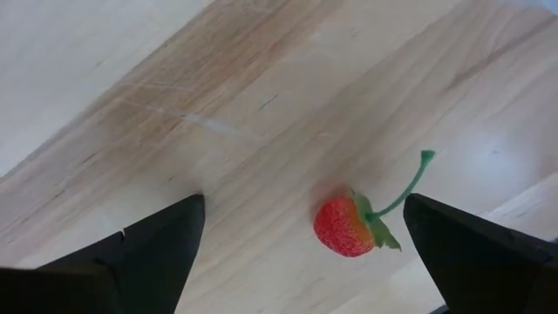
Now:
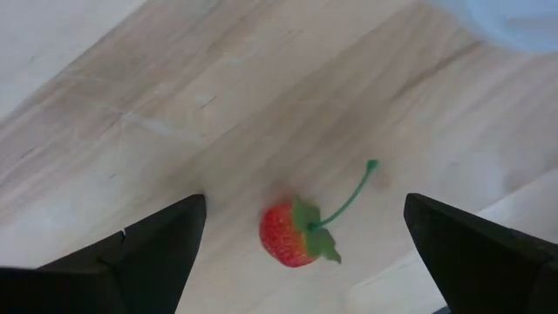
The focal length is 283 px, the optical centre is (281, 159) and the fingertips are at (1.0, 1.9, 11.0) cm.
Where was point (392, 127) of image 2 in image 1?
[441, 119]
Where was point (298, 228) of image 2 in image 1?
[360, 220]
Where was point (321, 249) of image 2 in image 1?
[383, 238]
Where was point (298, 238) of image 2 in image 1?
[360, 229]
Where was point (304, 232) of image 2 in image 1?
[367, 224]
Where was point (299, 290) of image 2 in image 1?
[351, 277]
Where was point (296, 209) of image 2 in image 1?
[354, 202]
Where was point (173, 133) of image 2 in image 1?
[234, 132]
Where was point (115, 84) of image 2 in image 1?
[178, 86]
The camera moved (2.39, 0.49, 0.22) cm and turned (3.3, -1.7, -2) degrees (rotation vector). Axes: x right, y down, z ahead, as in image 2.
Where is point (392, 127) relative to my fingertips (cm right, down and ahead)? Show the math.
Match in image 1: (441, 119)
Lens distortion: small
Without the rotation = (441, 119) rotated by (-3.3, 1.7, 2) degrees = (452, 141)
Shift in x = 452 − 392 = 60 px
Pixels from centre = 452 − 281 = 171 px
Depth = (focal length × move right − pixels from centre × move ahead) ÷ shift = (283 × 2.39 − 171 × 0.22) ÷ 60 = (676.37 − 37.62) ÷ 60 = 638.75 ÷ 60 = 10.6 cm
Right of the camera = (x − centre x) × depth ÷ focal length = (392 − 281) × 10.6 ÷ 283 = 4.2 cm
Down from the camera = (y − centre y) × depth ÷ focal length = (127 − 159) × 10.6 ÷ 283 = -1.2 cm
From the fingertips = (right, down, depth) − fingertips = (4.2, -1.2, 10.6) − (1.0, 1.9, 11.0) = (3.2, -3.1, -0.4) cm
Between the fingers? no
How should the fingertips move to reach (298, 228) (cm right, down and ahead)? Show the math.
Match in image 1: (360, 220)
Lens distortion: small
Without the rotation = (360, 220) rotated by (-3.3, 1.7, 2) degrees = (368, 241)
Shift in x = 368 − 298 = 70 px
Pixels from centre = 368 − 281 = 87 px
Depth = (focal length × move right − pixels from centre × move ahead) ÷ shift = (283 × 2.39 − 87 × 0.22) ÷ 70 = (676.37 − 19.14) ÷ 70 = 657.23 ÷ 70 = 9.4 cm
Right of the camera = (x − centre x) × depth ÷ focal length = (298 − 281) × 9.4 ÷ 283 = 0.6 cm
Down from the camera = (y − centre y) × depth ÷ focal length = (228 − 159) × 9.4 ÷ 283 = 2.3 cm
From the fingertips = (right, down, depth) − fingertips = (0.6, 2.3, 9.4) − (1.0, 1.9, 11.0) = (-0.4, 0.4, -1.6) cm
Between the fingers? yes
